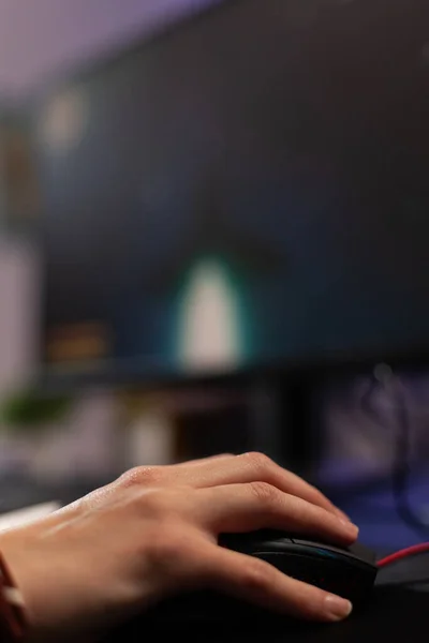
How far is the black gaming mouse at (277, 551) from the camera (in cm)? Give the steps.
Endpoints: (156, 609), (374, 584)
True size ≈ 9.1 cm
Size in the image = √((374 - 156)² + (609 - 584)²) = 219 px
Focal length ≈ 1510 px
Depth = focal length × true size / size in the image = 1510 × 9.1 / 219 = 62.7 cm
